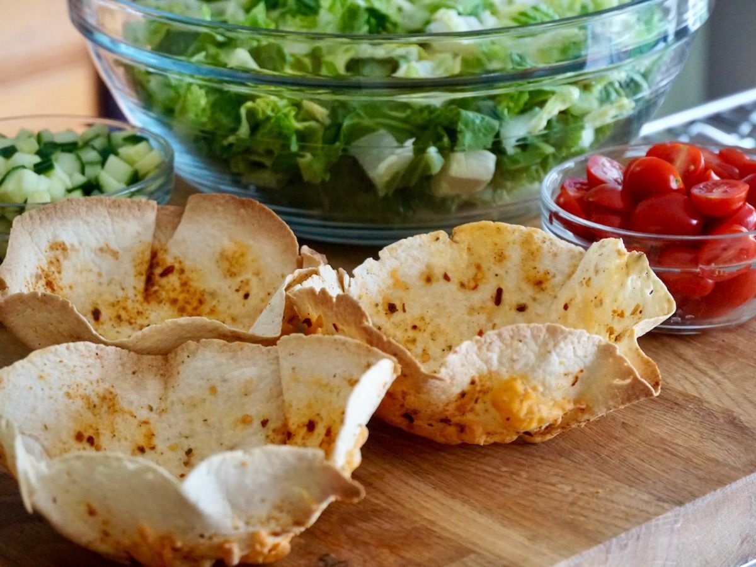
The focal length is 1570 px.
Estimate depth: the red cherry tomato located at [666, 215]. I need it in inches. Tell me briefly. Looks like 24.7 inches.
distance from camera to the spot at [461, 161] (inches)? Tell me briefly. Roughly 26.4 inches.
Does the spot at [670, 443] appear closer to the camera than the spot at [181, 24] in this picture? Yep.
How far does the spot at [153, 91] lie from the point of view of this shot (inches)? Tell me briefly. Depth: 28.0 inches.
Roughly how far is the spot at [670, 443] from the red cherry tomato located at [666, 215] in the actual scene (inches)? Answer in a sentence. The distance is about 4.1 inches.
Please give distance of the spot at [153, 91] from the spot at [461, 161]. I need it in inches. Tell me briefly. Somewhere around 5.8 inches.
